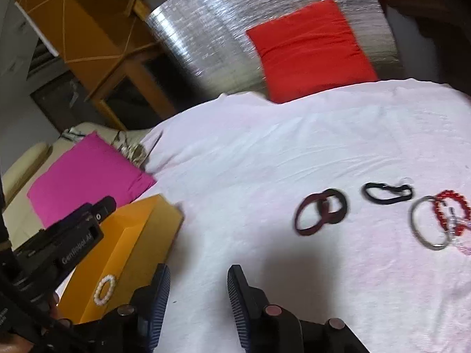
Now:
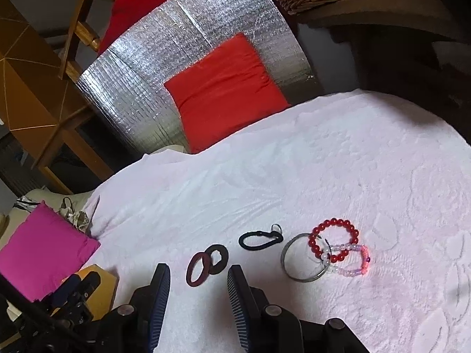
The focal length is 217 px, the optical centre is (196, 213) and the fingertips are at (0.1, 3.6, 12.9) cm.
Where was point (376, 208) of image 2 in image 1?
out of view
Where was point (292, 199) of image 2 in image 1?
[409, 160]
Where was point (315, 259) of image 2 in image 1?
[438, 227]
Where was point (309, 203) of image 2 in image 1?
[427, 169]
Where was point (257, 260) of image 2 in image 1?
[383, 215]
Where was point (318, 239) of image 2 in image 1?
[443, 206]
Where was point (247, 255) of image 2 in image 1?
[371, 207]
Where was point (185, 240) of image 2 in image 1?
[286, 180]
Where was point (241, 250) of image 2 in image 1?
[364, 201]
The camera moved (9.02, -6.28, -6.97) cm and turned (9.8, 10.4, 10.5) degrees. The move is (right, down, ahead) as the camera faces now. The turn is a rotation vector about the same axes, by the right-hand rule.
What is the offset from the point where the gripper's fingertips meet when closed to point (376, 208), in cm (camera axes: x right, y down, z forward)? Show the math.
Same point in image 1: out of view, so can't triangulate
Estimated depth ≈ 20.3 cm
Right of the camera ≈ 22.8 cm
Down from the camera ≈ -0.6 cm
From the fingertips = (right, down, depth) - fingertips = (22.8, -0.6, 20.3) - (0.1, 3.6, 12.9) = (22.7, -4.2, 7.4) cm
Would closing now pinch that exact spot? no
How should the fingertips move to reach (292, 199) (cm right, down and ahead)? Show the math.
Same point in image 1: (409, 160)
Lens distortion: too large to triangulate
Estimated depth ≈ 30.7 cm
Right of the camera ≈ 14.6 cm
Down from the camera ≈ -2.2 cm
From the fingertips = (right, down, depth) - fingertips = (14.6, -2.2, 30.7) - (0.1, 3.6, 12.9) = (14.5, -5.8, 17.8) cm
Would closing now pinch that exact spot? no
